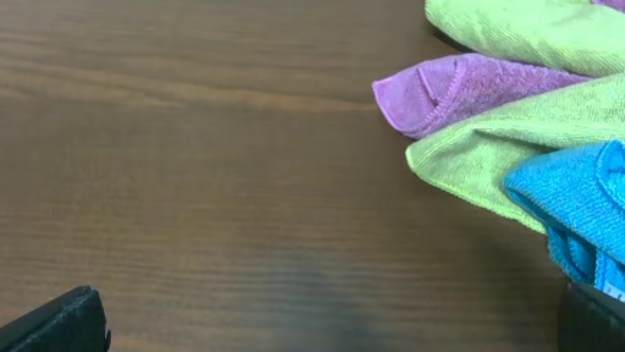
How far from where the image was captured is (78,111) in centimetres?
30.7

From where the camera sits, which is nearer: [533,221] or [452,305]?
[452,305]

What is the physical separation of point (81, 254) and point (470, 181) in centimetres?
21.5

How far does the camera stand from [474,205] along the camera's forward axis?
0.901 ft

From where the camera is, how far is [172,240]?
0.251m

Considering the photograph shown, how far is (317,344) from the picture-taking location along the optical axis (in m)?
0.221

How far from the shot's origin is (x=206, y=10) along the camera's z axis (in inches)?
15.29

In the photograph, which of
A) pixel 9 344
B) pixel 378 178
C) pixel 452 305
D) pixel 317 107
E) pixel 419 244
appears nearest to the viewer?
pixel 9 344

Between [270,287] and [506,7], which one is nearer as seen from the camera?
[270,287]

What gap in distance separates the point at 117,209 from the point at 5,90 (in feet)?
0.453

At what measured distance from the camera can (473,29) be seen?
1.115 ft

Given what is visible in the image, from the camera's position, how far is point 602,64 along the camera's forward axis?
30.6cm

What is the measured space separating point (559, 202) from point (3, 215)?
0.937 feet

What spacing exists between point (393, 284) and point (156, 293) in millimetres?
118

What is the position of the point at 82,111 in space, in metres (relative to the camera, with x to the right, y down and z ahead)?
(-0.150, -0.042, 0.307)

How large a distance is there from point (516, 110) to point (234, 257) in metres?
0.168

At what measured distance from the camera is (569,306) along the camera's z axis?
89 millimetres

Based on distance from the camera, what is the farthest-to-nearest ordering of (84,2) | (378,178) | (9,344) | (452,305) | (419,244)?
(84,2), (378,178), (419,244), (452,305), (9,344)

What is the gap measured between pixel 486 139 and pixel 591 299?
17.8 cm

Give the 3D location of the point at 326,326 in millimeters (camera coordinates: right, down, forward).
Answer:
(7, 71, 226)

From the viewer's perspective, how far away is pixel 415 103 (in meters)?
0.310

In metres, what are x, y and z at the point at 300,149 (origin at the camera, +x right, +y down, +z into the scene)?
(-0.007, -0.017, 0.295)

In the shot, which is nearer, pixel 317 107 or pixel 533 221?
pixel 533 221
